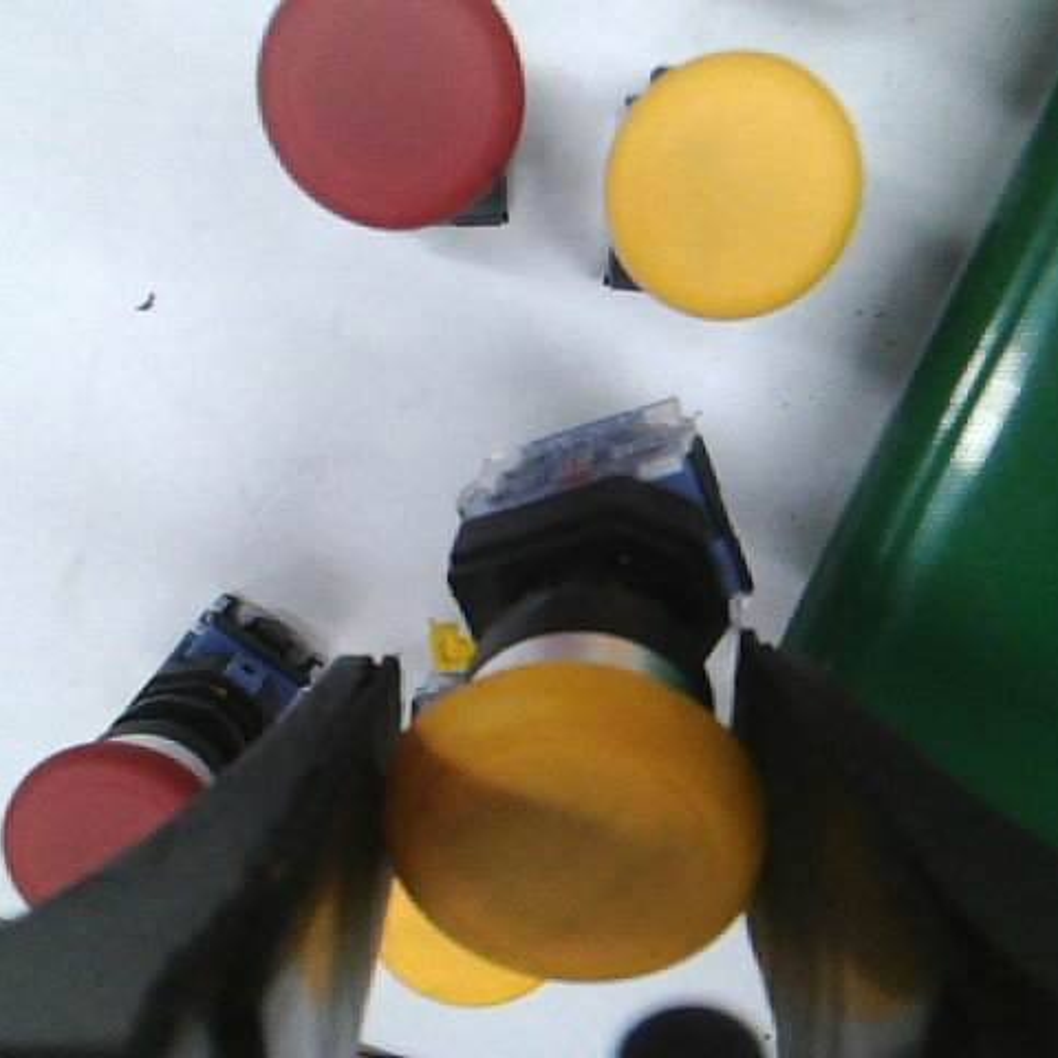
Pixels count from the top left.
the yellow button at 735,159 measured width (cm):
3.7
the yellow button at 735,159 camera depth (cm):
15.9
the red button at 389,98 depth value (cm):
15.7
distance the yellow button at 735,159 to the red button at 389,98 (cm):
5.1
